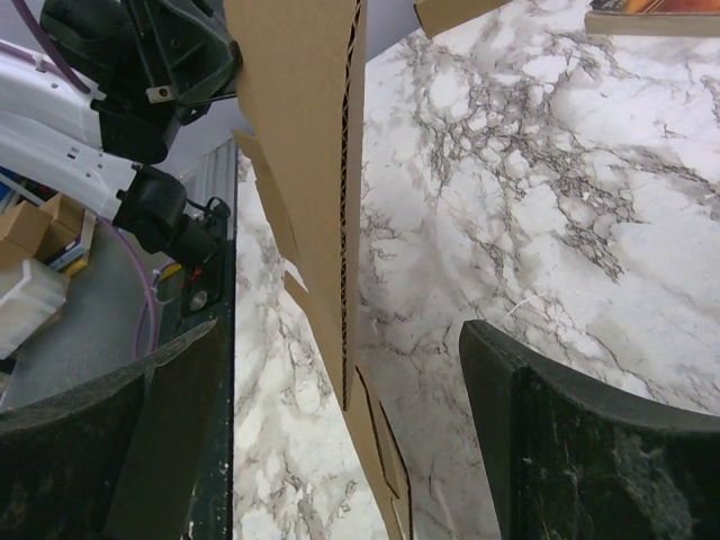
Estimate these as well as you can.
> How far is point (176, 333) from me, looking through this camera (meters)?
Around 0.582 m
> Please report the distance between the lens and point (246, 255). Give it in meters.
Around 0.603 m
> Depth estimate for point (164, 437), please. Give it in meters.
Around 0.100 m
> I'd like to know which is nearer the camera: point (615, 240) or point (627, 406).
Point (627, 406)
